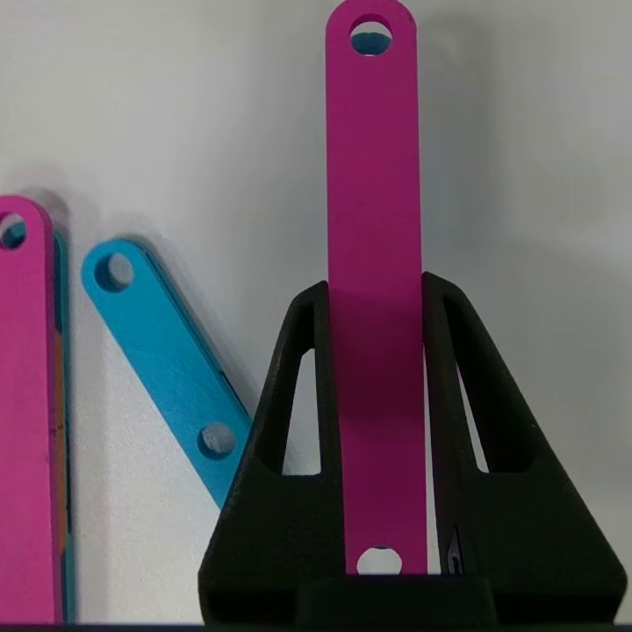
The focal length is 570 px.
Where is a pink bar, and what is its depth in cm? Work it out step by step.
Pixel: (371, 82)
Edges: (329, 288), (420, 286)
Apparent size = sqrt((420 - 329)^2 + (288 - 286)^2) = 91 px
Actual size: about 1.9 cm
Distance from the camera = focal length * actual size / apparent size = 570 * 1.9 / 91 = 11.9 cm
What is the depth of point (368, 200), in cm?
12.1
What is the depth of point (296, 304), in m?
0.121
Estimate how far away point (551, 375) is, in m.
0.148
